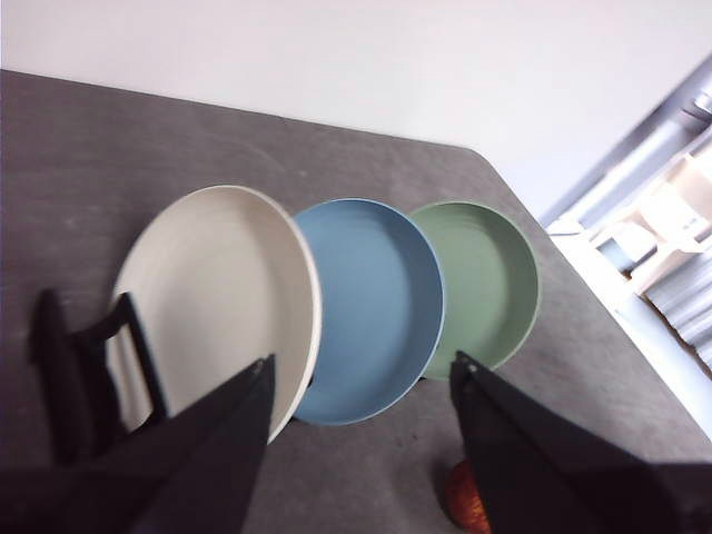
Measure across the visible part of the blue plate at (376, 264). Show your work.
Real size: about 18.5 cm
Edges: (369, 200), (369, 416)
Size in pixels = 416 - 200 = 216 px
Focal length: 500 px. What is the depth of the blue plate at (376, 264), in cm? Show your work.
Depth = focal length * real size / size in pixels = 500 * 18.5 / 216 = 42.8 cm
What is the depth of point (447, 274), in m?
0.563
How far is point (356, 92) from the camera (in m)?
0.832
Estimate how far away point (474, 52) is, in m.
0.881
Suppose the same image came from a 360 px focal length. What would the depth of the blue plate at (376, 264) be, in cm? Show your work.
Depth = focal length * real size / size in pixels = 360 * 18.5 / 216 = 30.8 cm
